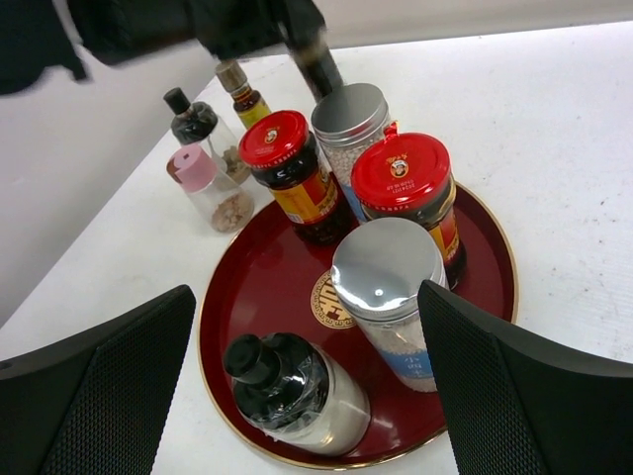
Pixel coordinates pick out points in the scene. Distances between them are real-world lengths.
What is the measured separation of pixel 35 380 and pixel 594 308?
1.122ft

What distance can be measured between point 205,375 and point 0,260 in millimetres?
485

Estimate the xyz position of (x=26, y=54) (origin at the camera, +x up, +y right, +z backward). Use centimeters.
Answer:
(9.5, -15.0, -19.7)

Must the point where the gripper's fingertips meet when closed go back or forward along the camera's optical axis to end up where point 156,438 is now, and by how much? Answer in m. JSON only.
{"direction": "back", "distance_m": 0.036}

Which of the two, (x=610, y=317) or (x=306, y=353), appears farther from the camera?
(x=610, y=317)

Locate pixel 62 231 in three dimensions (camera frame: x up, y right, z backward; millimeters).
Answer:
(17, -449, -678)

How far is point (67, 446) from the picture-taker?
0.241 ft

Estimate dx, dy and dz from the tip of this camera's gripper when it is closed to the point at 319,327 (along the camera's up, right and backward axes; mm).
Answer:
(-62, 7, -219)

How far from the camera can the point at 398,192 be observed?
24.3 cm

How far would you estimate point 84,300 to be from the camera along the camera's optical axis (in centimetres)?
53.8

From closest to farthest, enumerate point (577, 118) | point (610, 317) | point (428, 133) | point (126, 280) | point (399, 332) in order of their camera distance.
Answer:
point (399, 332) < point (610, 317) < point (577, 118) < point (428, 133) < point (126, 280)

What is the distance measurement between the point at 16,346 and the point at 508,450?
26.01 inches

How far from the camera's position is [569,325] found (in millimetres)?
290

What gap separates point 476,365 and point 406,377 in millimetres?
192

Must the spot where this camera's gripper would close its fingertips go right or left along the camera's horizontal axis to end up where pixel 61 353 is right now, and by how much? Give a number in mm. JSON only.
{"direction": "left", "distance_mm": 50}

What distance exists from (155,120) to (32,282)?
37.4cm

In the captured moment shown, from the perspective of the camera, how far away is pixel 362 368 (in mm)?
329

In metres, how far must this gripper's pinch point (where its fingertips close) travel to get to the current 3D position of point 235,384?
0.117

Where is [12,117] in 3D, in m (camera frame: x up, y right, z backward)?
(0.189, -0.468, -0.588)

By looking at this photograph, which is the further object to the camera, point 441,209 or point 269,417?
point 441,209

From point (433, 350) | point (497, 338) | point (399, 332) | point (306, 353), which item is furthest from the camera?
point (306, 353)

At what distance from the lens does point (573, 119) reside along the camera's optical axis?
15.52 inches

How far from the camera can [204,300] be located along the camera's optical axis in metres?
0.407

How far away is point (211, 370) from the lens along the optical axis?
36.6 cm

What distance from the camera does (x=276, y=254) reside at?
0.442m

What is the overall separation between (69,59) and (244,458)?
12.37 inches

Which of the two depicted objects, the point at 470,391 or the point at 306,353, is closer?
the point at 470,391
